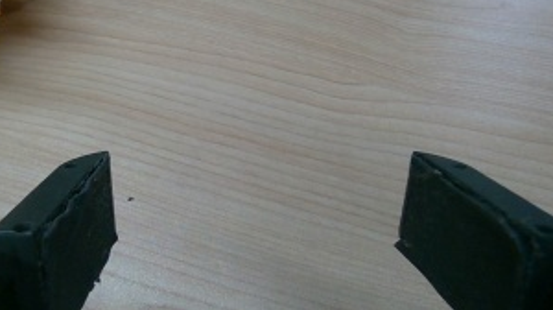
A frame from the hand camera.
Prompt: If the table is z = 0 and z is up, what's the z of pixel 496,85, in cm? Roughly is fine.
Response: 0 cm

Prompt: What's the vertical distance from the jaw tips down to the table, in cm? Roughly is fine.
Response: 4 cm

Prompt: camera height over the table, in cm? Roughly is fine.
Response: 13 cm

